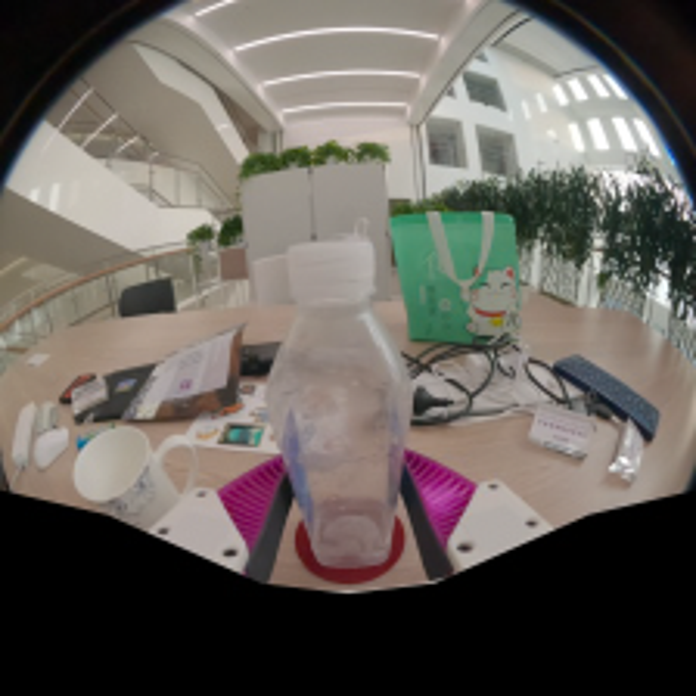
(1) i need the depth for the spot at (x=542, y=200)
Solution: The distance from the camera to the spot at (x=542, y=200) is 6.9 ft.
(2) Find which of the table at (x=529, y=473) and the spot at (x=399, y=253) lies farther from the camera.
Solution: Of the pair the table at (x=529, y=473) and the spot at (x=399, y=253), the one farther out is the spot at (x=399, y=253).
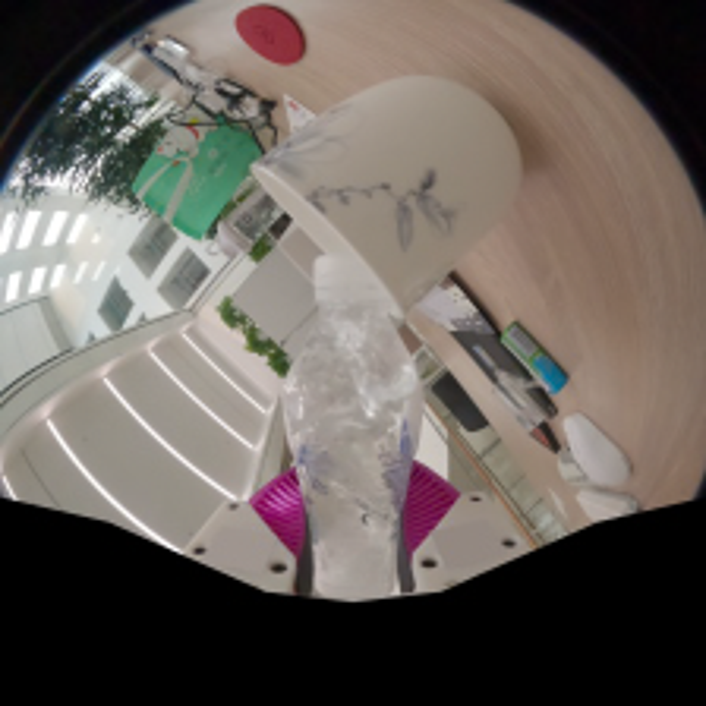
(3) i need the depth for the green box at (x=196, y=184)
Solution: The distance from the camera to the green box at (x=196, y=184) is 1.4 ft.
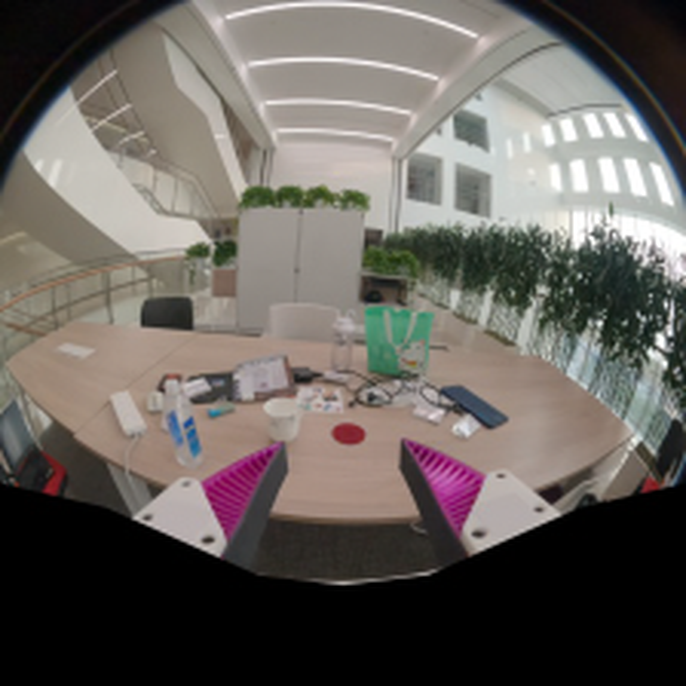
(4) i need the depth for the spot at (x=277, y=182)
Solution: The distance from the camera to the spot at (x=277, y=182) is 21.8 ft.
